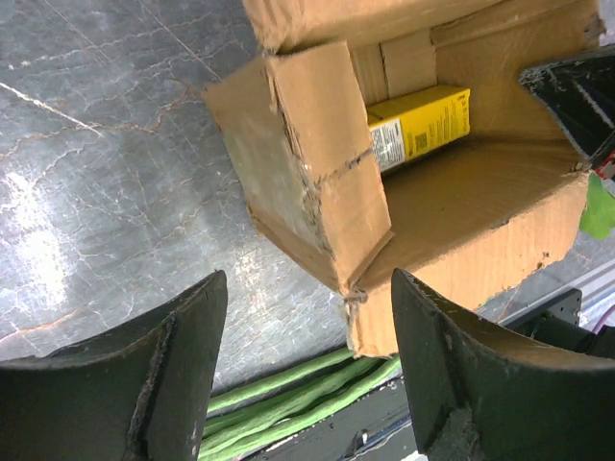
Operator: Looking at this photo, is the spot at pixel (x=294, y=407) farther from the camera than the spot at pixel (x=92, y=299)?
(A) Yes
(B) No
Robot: A
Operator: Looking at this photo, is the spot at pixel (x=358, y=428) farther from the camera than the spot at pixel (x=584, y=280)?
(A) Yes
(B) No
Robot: B
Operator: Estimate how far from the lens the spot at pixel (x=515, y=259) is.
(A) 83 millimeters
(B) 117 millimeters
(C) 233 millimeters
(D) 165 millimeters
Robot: C
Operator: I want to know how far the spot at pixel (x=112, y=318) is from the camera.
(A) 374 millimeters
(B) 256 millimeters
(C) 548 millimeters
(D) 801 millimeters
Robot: B
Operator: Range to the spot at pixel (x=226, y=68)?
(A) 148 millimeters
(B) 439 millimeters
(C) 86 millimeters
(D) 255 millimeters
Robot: D
